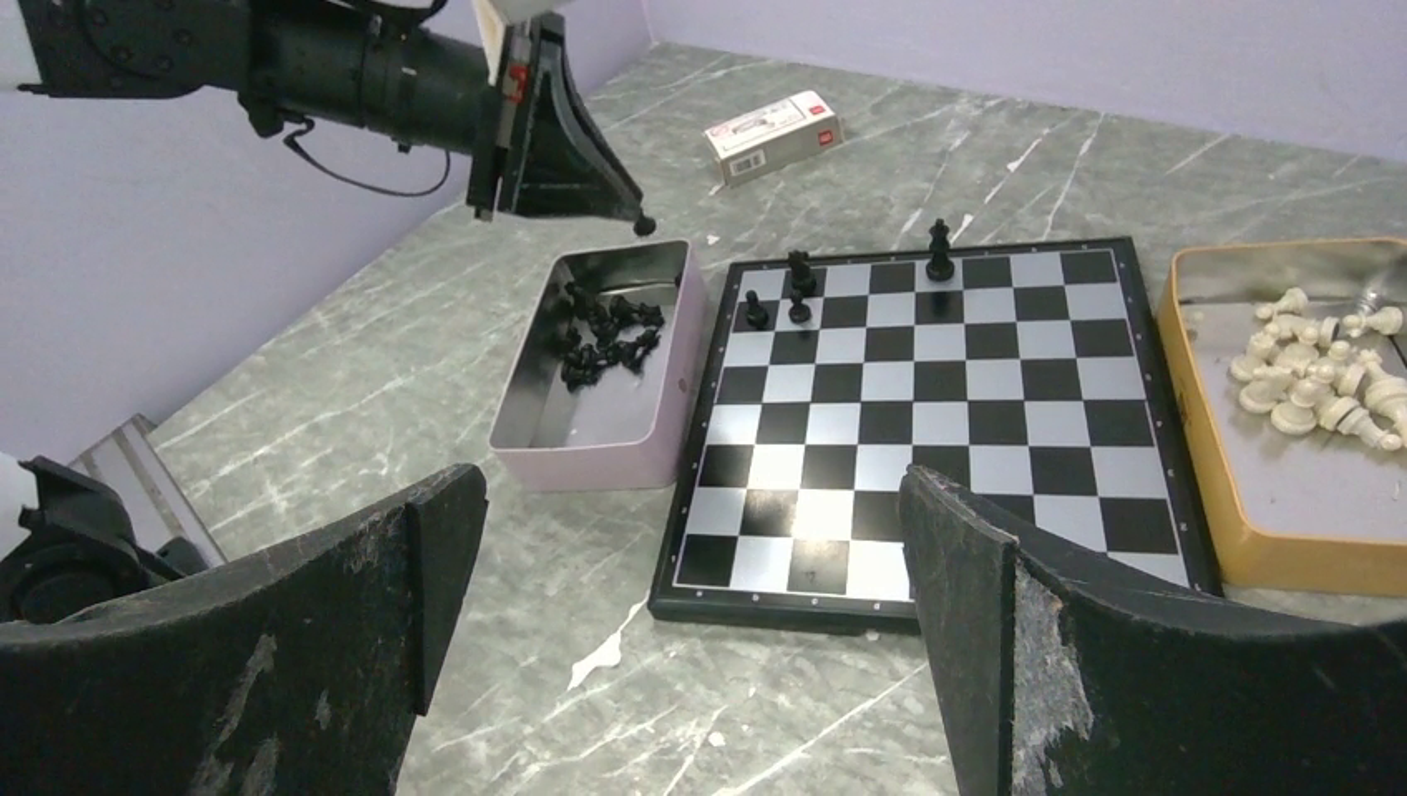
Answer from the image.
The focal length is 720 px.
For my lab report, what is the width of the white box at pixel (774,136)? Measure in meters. about 0.06 metres
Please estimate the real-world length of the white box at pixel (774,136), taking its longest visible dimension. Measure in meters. about 0.11 metres
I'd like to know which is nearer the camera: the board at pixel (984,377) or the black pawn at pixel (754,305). the board
